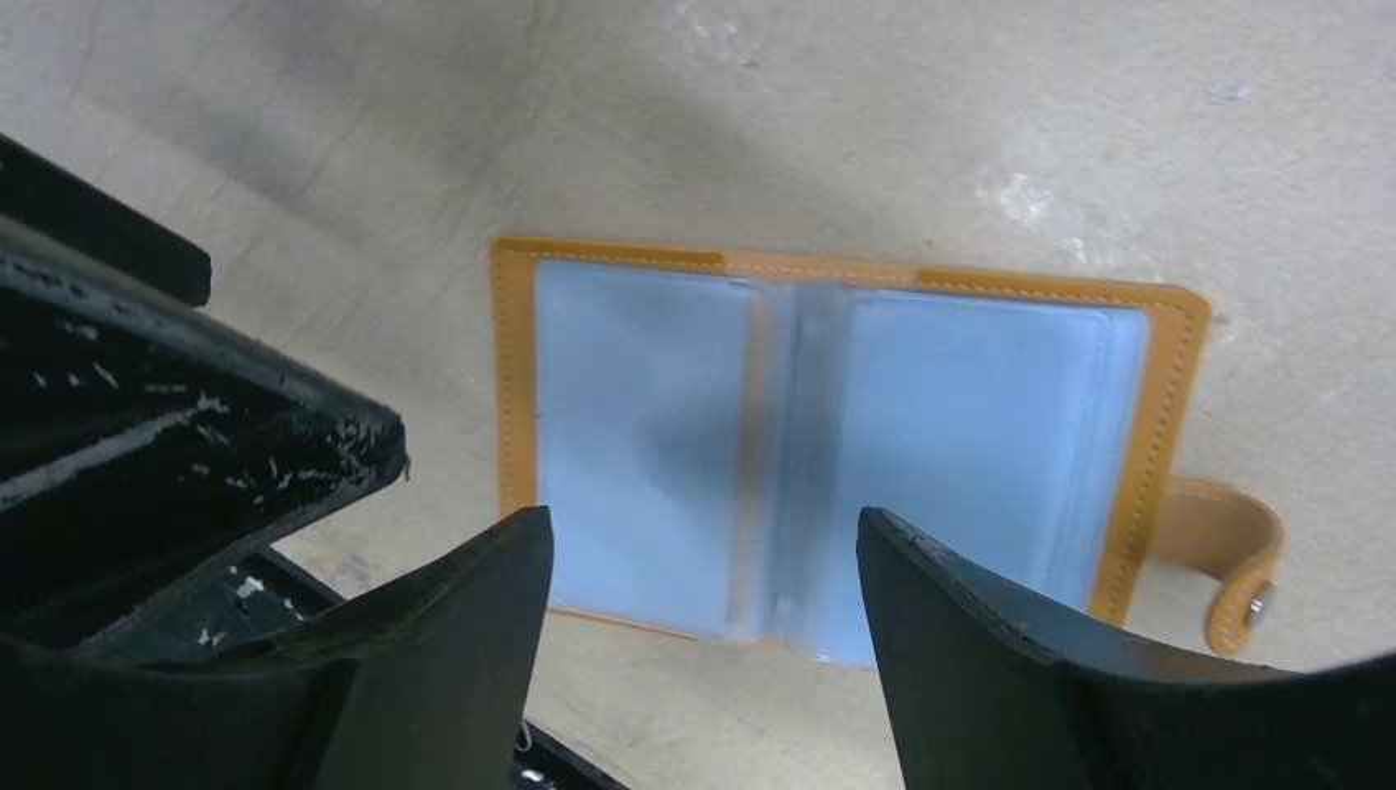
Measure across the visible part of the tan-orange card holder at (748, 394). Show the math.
Actual size ≈ 17.4 cm
Opposite edges: (499, 436), (1233, 489)
Size in the image = √((1233 − 499)² + (489 − 436)²) = 736 px
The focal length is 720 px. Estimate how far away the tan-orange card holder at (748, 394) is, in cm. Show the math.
Depth = focal length × actual size / size in the image = 720 × 17.4 / 736 = 17.0 cm
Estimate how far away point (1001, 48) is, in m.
0.14
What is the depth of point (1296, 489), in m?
0.15
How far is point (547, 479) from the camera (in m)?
0.19
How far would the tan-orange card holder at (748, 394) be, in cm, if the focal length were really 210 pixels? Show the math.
Depth = focal length × actual size / size in the image = 210 × 17.4 / 736 = 5.0 cm
